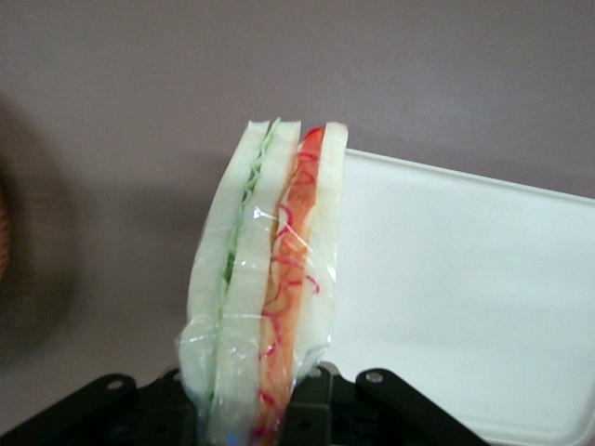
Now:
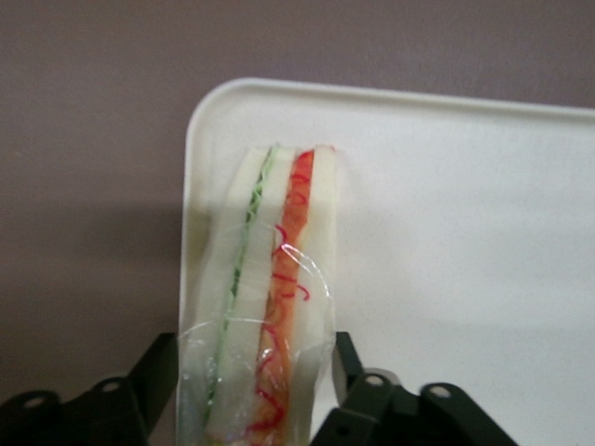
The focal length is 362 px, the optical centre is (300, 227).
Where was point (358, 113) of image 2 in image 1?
[375, 166]
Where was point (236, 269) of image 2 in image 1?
moved
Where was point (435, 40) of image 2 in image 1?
[423, 129]
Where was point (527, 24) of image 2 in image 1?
[473, 127]
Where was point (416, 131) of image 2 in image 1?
[407, 180]
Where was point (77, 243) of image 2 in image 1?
[190, 228]
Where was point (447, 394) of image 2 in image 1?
on the gripper
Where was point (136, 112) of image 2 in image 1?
hidden
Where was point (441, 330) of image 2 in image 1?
[408, 297]
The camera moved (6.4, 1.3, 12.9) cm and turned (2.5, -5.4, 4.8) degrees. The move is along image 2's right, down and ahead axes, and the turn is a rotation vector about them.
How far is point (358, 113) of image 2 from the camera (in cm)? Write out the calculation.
Match in image 1: (375, 166)
Lens distortion: small
Corrected for the turn = (375, 166) rotated by (-2.5, 5.4, -4.8) degrees = (406, 173)
Shift in y = 173 - 113 = 60 px
Pixels from centre = 173 - 227 = -54 px
Depth = (focal length * move down - pixels from centre * move ahead) / shift = (362 * 1.3 - (-54) * 12.9) / 60 = (470.6 - (-696.6)) / 60 = 1167.2 / 60 = 19.5 cm
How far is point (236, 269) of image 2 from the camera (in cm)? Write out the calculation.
Match in image 1: it moved, so can't triangulate
Depth ≈ 16.1 cm
